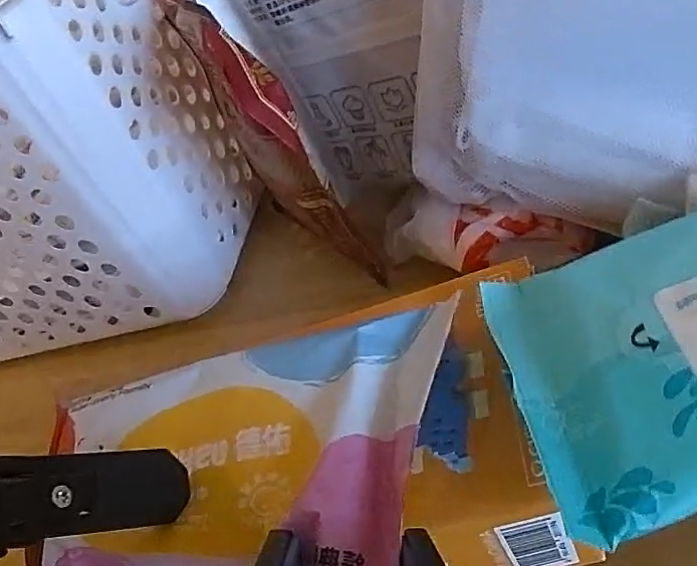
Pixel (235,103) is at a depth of 25.8 centimeters.
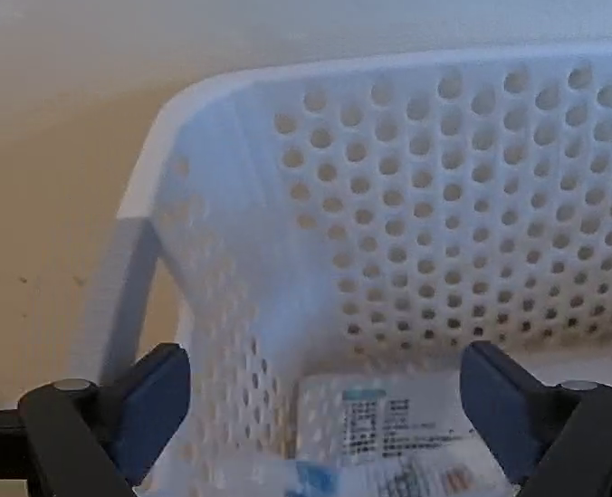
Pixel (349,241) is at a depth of 26.8 centimeters.
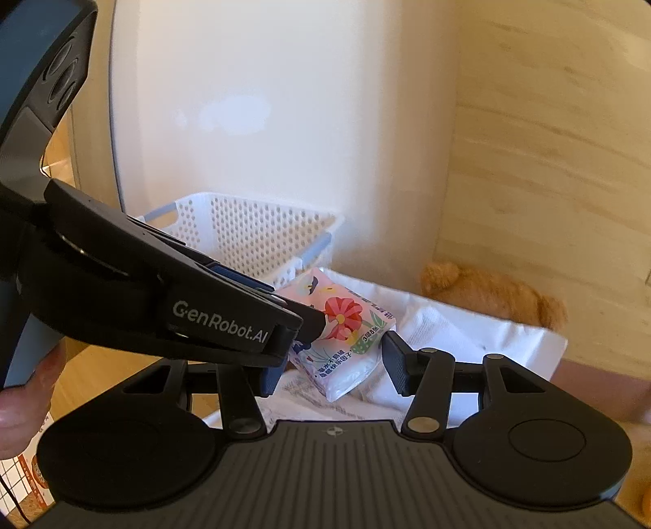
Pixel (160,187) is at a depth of 59.4 centimeters.
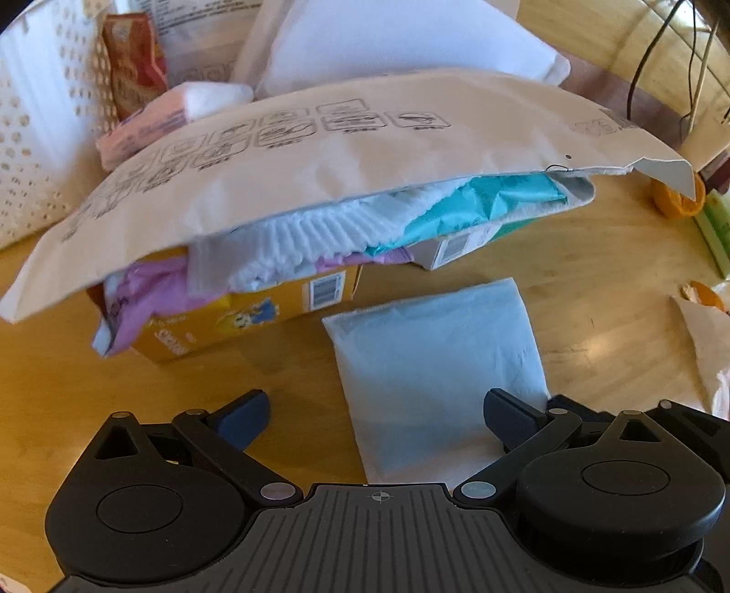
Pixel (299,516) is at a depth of 5.5 centimeters.
